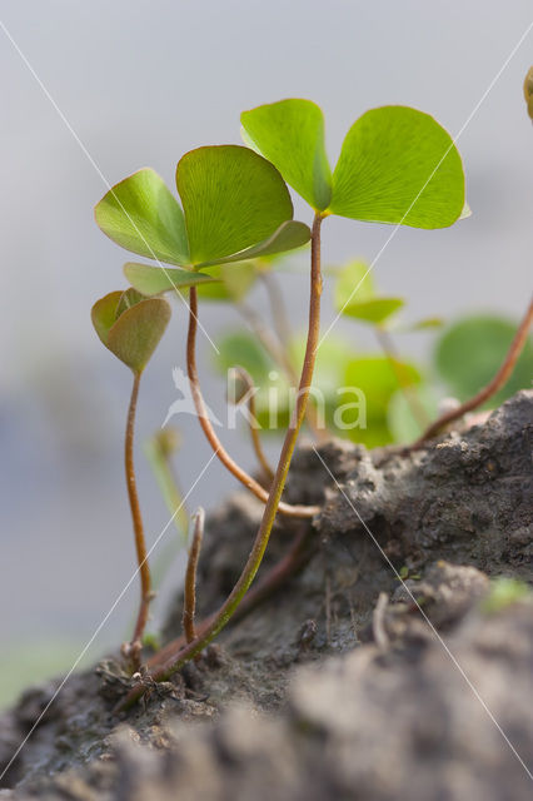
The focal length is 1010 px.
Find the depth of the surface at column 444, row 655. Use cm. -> 8.7 cm
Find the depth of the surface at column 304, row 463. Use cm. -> 16.5 cm
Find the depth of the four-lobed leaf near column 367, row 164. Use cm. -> 12.1 cm
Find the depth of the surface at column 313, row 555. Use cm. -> 15.2 cm
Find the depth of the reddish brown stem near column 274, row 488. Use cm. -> 11.7 cm
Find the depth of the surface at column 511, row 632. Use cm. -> 8.8 cm
